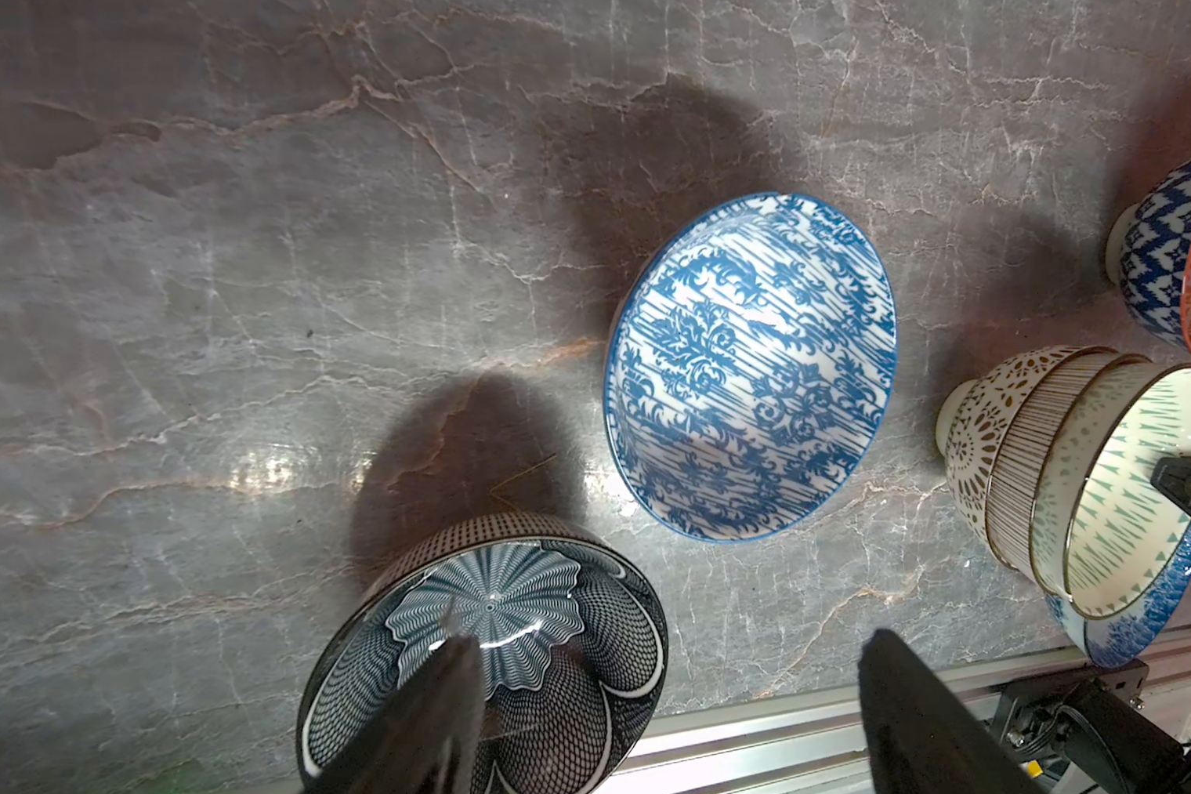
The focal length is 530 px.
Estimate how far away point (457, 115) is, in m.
0.178
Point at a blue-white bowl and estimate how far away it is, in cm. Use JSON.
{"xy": [750, 348], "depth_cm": 23.3}
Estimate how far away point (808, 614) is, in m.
0.305
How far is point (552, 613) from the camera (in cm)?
21.9
